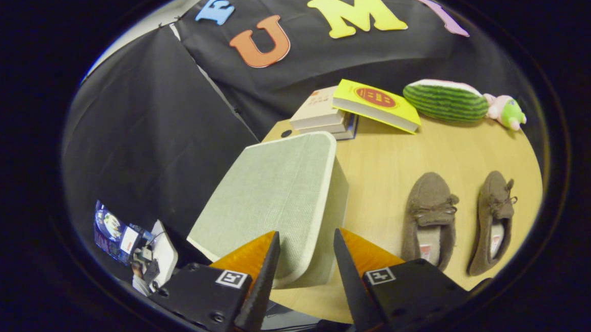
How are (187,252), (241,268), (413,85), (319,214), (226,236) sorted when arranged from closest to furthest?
(241,268)
(319,214)
(226,236)
(413,85)
(187,252)

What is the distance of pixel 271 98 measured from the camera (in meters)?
0.86

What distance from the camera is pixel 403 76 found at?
490 millimetres

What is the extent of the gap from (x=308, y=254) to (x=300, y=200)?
0.225ft

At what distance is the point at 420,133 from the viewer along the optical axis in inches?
15.05

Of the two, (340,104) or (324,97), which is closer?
(340,104)

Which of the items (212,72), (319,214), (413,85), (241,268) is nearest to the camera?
(241,268)

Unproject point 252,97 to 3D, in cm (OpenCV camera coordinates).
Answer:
(-26.0, -46.7, 90.1)

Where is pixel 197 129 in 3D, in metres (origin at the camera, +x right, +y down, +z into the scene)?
(-0.561, -0.241, 0.818)

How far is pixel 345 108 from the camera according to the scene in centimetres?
42.7

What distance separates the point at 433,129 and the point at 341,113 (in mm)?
301

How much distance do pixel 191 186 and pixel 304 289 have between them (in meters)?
0.88

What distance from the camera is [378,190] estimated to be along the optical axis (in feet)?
1.06

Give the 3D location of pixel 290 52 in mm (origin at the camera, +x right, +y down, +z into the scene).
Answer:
(-30, -602, 600)

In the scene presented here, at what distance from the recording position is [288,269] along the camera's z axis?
0.386 feet

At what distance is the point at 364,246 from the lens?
100mm

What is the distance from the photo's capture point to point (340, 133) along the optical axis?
49.9 cm

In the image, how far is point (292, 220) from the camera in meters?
0.16

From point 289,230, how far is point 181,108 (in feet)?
3.13

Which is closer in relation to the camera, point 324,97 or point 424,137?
point 424,137

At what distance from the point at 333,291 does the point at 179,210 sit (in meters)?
0.95

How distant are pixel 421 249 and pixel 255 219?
27.2cm

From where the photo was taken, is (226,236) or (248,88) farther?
(248,88)
